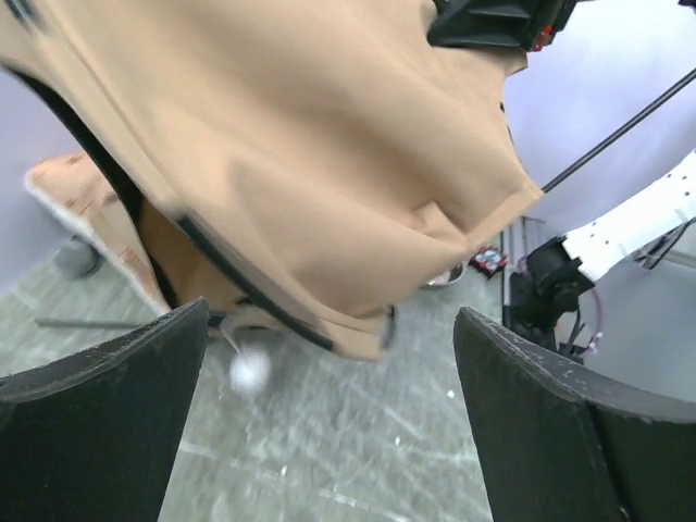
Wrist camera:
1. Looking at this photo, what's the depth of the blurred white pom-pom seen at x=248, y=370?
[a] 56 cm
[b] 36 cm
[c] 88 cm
a
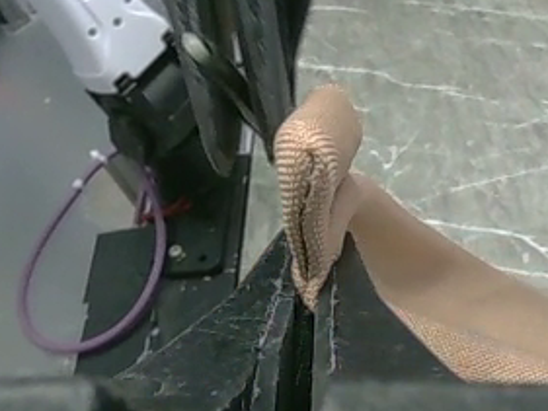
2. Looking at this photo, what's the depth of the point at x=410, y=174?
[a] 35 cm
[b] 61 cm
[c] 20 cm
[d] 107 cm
b
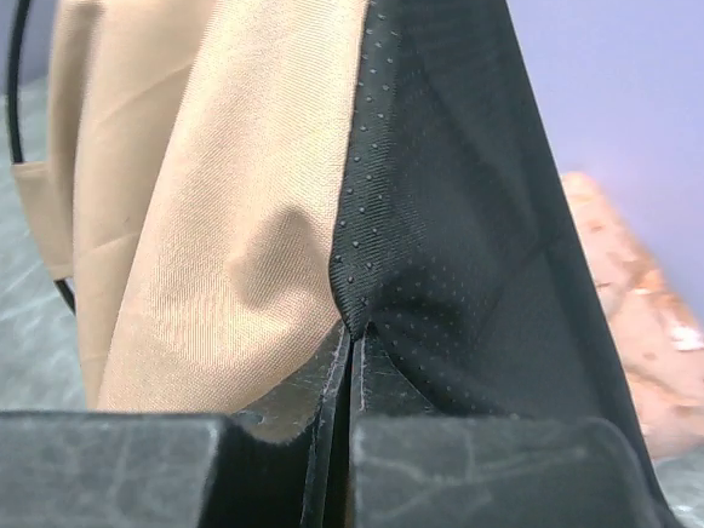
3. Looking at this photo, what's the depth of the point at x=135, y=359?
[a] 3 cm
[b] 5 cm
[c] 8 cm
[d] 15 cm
d
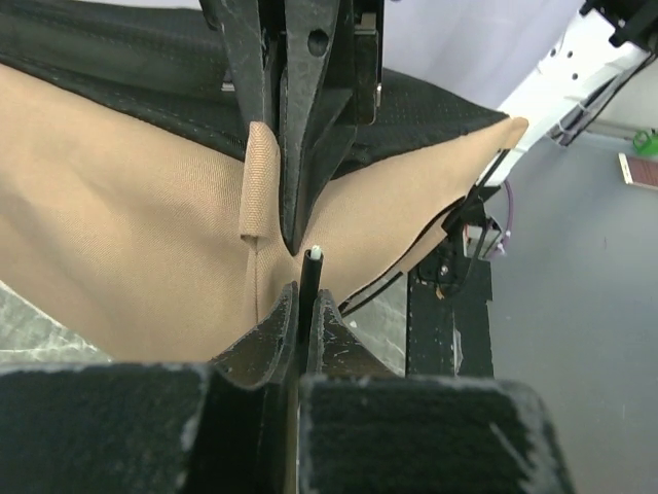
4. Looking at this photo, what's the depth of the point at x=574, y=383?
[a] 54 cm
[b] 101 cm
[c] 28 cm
a
